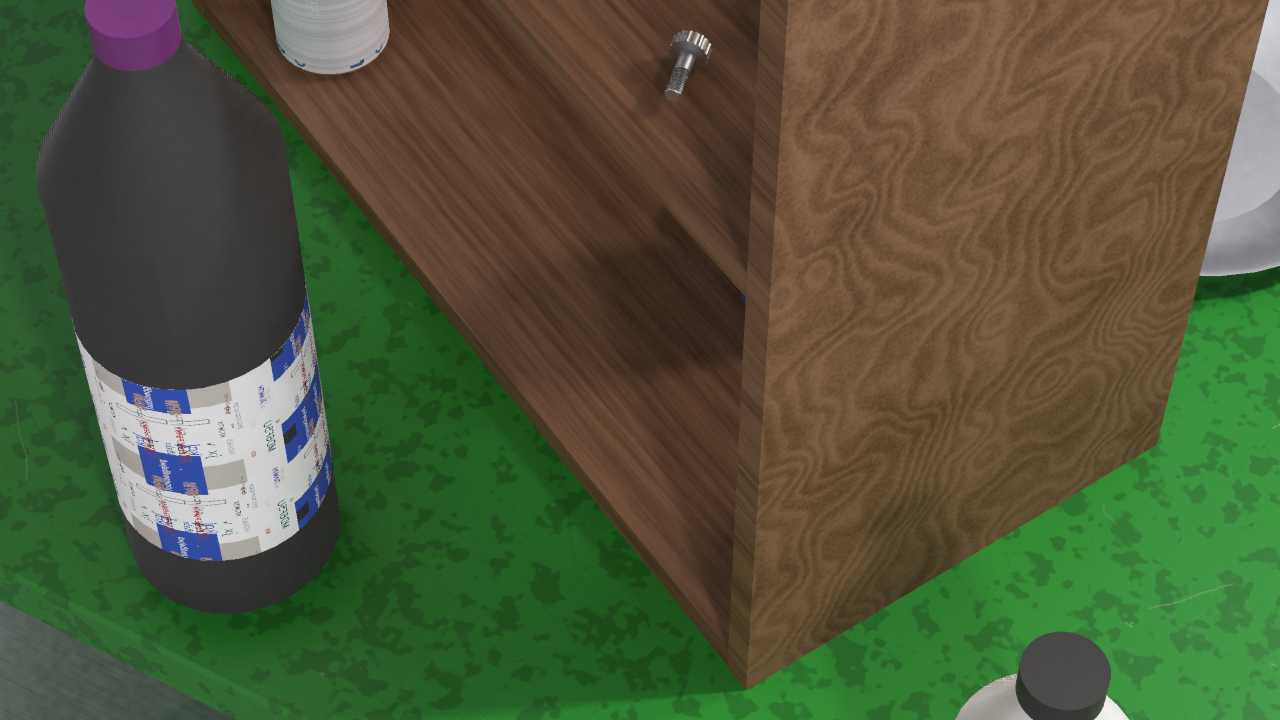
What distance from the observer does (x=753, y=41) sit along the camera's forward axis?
1.016 metres

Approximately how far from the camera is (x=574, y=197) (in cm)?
128.7

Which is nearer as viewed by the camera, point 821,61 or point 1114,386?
point 821,61

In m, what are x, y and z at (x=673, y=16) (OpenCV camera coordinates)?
(0.012, -0.123, 1.023)

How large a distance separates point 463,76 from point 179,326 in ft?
1.139

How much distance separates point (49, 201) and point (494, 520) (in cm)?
27.8

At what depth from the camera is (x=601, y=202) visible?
1.286 m

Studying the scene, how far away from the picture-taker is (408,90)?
132.6cm

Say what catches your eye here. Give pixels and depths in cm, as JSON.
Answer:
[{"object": "bottle", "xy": [191, 314], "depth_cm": 101.2}]

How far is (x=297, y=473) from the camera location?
1.120m

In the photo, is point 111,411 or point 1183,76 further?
point 111,411

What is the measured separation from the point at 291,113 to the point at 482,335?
0.161m

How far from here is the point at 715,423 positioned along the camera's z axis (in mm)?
1212

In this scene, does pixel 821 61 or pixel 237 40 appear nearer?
pixel 821 61

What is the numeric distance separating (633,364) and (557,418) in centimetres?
4.3

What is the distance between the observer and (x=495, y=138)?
4.293 ft

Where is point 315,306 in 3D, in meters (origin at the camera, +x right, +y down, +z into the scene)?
(-0.144, -0.024, 1.266)

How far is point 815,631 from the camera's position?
114.9 centimetres
